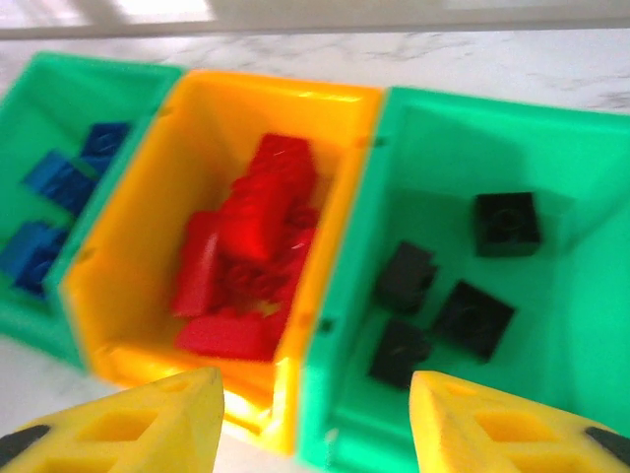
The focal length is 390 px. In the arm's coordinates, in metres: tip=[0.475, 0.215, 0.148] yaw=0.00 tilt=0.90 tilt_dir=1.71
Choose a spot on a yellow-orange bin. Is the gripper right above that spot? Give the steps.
Yellow-orange bin: at (285, 87)
Spot straight below the gripper: (358, 412)
Offset right in the image ~ -0.026 m
Offset up in the image ~ 0.158 m
Image right, in the arm's axes = (cos(yaw), sin(yaw)) = (cos(0.00), sin(0.00)) = (1.000, 0.000)
Image up, in the arm's axes = (-sin(yaw), cos(yaw)) = (0.000, 1.000)
Move = offset right * image right + offset up * image up = -0.026 * (1.000, 0.000) + 0.158 * (0.000, 1.000) = (-0.026, 0.158) m
Goal = tip + move = (0.475, 0.215) + (-0.026, 0.158) = (0.449, 0.373) m
Length of the move = sqrt((-0.026)**2 + 0.158**2) = 0.160 m
Lined up (within 0.02 m)? 0.160 >= 0.02, so no
